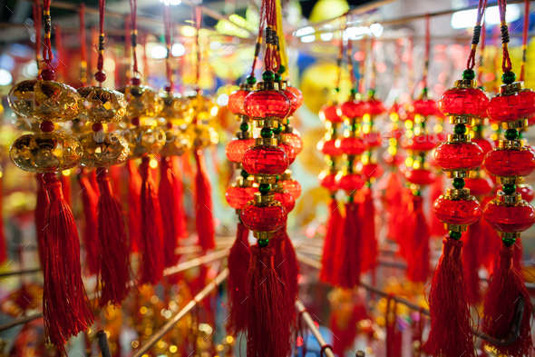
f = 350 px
[request] Estimate the true distance between the gold ornament located at <45, 101> and the spot at pixel <343, 241>.
[reply] 0.248 m
[request] How far are the spot at pixel <168, 203> and the red lantern located at <459, 155> from each other?
[reply] 0.217 m
[request] How far does the camera sit from the red lantern located at <459, 155>?
[reply] 0.225 m
[request] the depth at the red tassel located at <63, 272>?
[reply] 0.208 m
